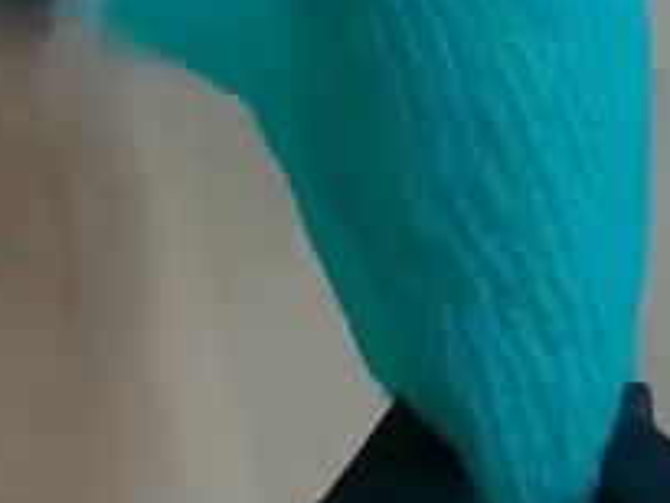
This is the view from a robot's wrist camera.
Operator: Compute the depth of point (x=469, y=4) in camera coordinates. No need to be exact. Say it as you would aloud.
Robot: nine centimetres
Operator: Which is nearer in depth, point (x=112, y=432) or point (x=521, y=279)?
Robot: point (x=521, y=279)
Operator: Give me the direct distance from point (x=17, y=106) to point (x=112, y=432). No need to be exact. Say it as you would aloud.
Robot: six centimetres
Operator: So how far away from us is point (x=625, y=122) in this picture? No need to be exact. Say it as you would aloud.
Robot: nine centimetres
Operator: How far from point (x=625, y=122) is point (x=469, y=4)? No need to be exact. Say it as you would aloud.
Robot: two centimetres
